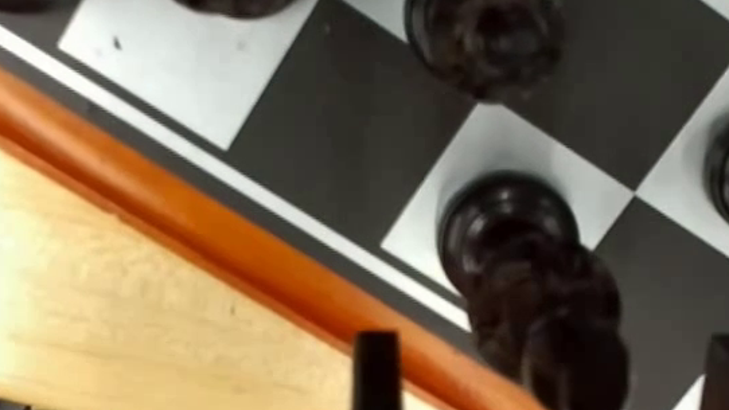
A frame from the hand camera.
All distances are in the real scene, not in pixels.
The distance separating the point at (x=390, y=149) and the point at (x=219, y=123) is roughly 37 millimeters.
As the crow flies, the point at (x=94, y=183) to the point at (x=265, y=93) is 46 millimeters.
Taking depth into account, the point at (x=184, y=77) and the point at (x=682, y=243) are 114 millimeters apart.
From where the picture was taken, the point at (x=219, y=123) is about 213 millimeters away.
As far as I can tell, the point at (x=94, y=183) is 224 millimeters from the camera.
